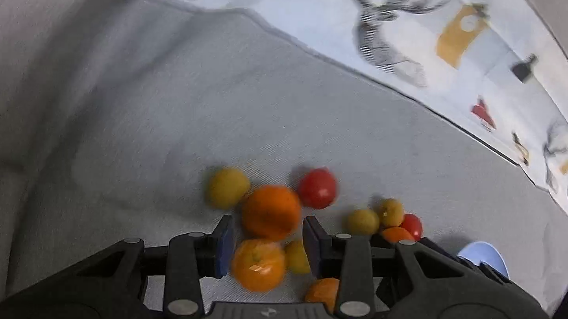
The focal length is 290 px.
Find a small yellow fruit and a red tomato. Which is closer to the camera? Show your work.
Small yellow fruit: at (229, 184), depth ~ 19.0 cm
Red tomato: at (317, 189), depth ~ 21.6 cm
Compare the depths: 19.0 < 21.6
Closer: small yellow fruit
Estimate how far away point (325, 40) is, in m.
0.309
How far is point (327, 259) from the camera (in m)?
0.097
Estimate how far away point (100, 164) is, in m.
0.179
